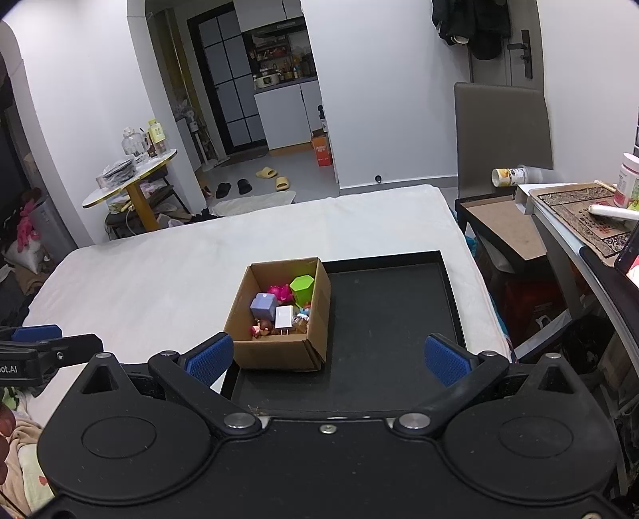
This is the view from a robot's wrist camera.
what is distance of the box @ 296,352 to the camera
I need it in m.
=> 0.416 meters
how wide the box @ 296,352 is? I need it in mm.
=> 169 millimeters
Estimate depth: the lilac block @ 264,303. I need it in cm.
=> 53.4 centimeters
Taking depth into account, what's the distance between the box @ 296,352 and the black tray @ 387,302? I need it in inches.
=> 8.4 inches
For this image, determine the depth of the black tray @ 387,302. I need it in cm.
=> 54.9 centimeters
